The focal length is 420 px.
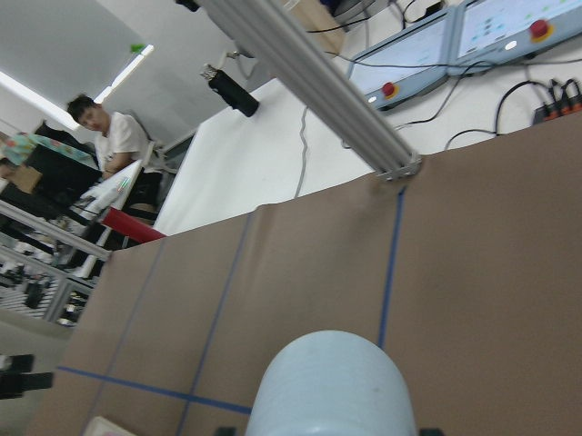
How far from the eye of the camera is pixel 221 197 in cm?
135.7

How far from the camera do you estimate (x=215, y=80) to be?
4.596 ft

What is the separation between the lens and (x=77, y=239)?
1.415m

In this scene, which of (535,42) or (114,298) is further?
(114,298)

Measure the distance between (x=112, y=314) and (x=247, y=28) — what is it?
3.351 ft

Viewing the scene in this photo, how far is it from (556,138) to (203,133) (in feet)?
4.858

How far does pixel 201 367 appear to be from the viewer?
2.616 feet

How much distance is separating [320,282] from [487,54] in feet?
1.730

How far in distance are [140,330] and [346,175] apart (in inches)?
24.96

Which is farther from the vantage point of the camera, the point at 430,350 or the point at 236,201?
the point at 236,201

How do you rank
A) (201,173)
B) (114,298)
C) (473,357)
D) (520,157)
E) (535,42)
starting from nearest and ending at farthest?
(473,357), (520,157), (535,42), (114,298), (201,173)

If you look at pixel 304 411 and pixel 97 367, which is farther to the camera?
pixel 97 367

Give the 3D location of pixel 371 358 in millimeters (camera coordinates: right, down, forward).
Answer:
(29, 52, 155)

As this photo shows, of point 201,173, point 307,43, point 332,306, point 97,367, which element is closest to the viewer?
point 307,43

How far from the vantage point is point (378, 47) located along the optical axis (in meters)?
1.068

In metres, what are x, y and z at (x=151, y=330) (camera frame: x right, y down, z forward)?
(-0.338, 0.273, 1.011)

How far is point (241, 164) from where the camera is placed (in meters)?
1.372

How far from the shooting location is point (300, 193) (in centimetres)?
104.6

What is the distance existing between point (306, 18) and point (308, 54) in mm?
811

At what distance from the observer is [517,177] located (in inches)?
20.75

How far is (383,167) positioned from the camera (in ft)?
2.133

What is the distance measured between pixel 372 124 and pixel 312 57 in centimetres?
13.3

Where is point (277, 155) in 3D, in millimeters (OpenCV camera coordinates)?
(-42, -178, 1227)
